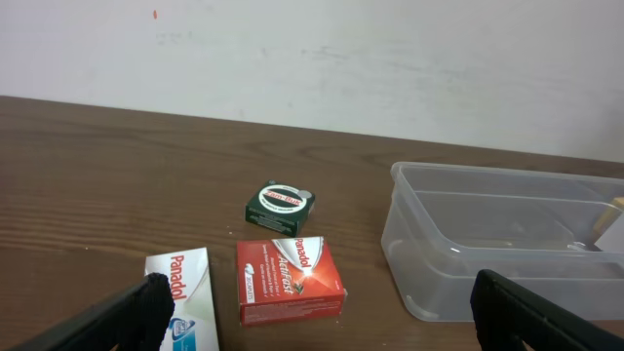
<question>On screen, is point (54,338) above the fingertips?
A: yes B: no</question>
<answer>B: no</answer>
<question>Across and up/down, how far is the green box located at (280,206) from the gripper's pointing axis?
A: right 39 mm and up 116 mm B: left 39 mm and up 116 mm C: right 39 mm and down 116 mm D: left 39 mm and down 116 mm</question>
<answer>D: left 39 mm and down 116 mm</answer>
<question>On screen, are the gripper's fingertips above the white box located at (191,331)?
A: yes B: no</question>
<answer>A: yes</answer>
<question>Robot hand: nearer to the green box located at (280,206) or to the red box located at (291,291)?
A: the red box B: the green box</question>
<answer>A: the red box</answer>
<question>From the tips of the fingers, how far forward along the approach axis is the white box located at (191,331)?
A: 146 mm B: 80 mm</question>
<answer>B: 80 mm</answer>
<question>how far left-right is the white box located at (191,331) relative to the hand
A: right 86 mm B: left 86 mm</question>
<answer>B: left 86 mm</answer>
